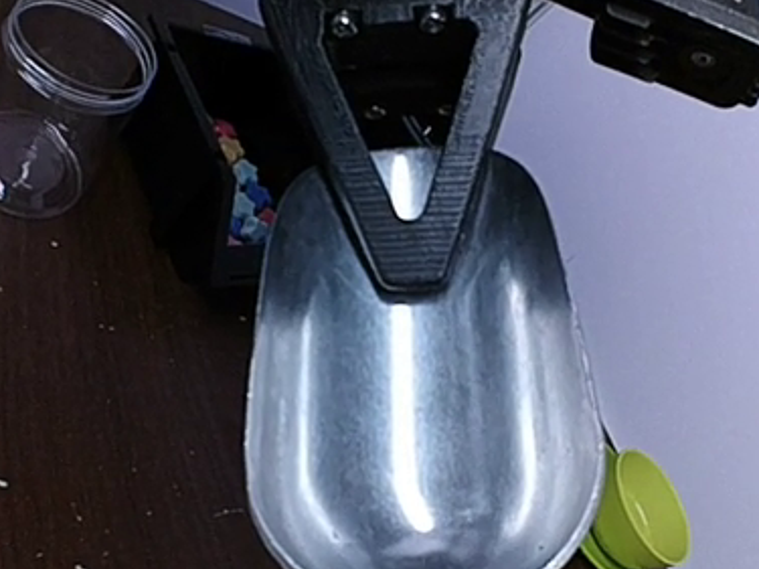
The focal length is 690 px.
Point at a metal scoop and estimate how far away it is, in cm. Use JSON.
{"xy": [428, 440], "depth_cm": 12.6}
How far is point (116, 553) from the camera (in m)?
0.270
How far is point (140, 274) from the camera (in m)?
0.376
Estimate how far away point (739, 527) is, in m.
0.591
